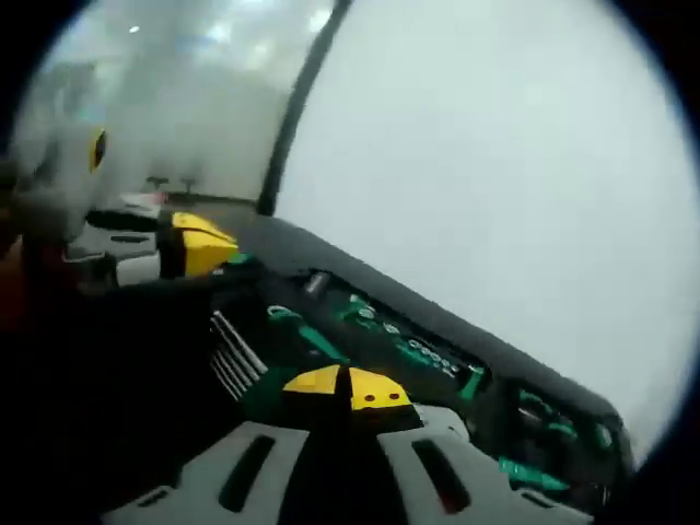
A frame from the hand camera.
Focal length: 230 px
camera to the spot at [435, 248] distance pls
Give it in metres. around 0.469 metres
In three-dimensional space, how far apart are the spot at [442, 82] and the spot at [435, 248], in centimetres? around 42.0 centimetres
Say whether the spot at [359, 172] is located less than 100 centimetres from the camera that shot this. yes
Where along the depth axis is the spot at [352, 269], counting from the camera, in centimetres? around 47.9 centimetres
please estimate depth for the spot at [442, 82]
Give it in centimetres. around 40.4 centimetres
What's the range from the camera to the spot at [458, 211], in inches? around 17.0 inches
